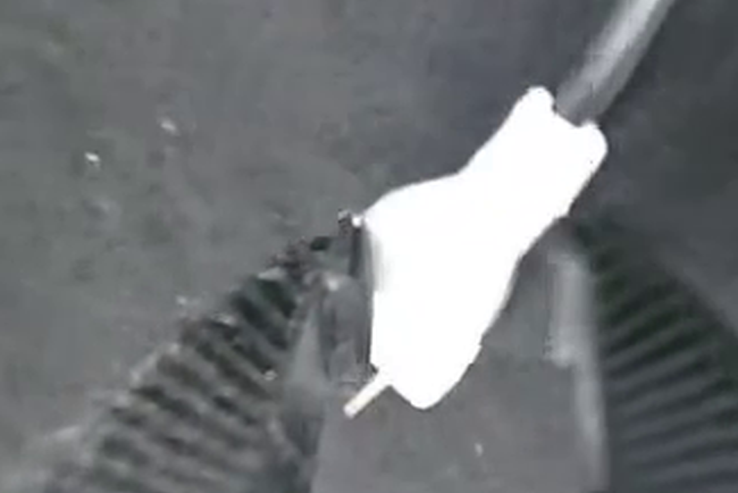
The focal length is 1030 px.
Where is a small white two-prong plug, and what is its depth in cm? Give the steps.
Location: (471, 216)
Edge pixels: (368, 358), (542, 89)
Span in the image = sqrt((542 - 368)^2 + (358 - 89)^2) = 320 px
Actual span: about 3.9 cm
Distance from the camera = focal length * actual span / span in the image = 1030 * 3.9 / 320 = 12.6 cm
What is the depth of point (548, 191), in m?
0.12
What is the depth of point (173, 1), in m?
0.11
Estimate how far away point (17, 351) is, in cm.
14.3
